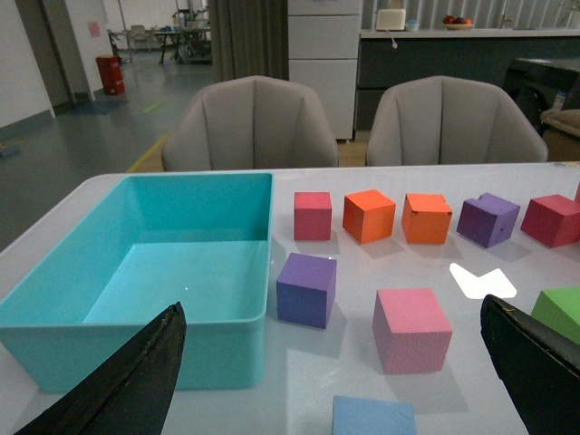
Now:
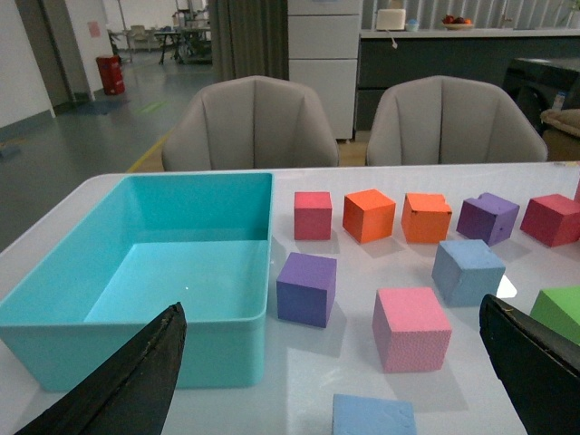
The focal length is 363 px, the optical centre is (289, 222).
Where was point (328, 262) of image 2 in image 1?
[328, 263]
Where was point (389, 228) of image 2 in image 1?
[389, 229]
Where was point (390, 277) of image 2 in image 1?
[390, 278]
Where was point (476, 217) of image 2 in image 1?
[476, 217]
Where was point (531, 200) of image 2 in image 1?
[531, 201]
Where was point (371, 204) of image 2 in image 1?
[371, 204]
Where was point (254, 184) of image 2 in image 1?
[254, 184]
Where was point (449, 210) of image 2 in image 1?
[450, 211]
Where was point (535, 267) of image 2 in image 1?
[535, 268]
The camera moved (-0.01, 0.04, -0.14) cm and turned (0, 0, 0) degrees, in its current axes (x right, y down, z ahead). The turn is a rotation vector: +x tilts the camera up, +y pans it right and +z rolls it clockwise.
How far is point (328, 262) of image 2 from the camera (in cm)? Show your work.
In image 1: (328, 263)
Lens distortion: small
Without the rotation = (328, 263) rotated by (0, 0, 0) degrees = (328, 263)
Shift in y = 263 - 262 = 1 px, too small to triangulate
Depth by eye ~ 42.9 cm
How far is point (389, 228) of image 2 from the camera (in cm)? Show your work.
In image 1: (389, 229)
Lens distortion: small
Without the rotation = (389, 229) rotated by (0, 0, 0) degrees = (389, 229)
Shift in y = 229 - 228 = 1 px, too small to triangulate
Depth by eye ~ 58.1 cm
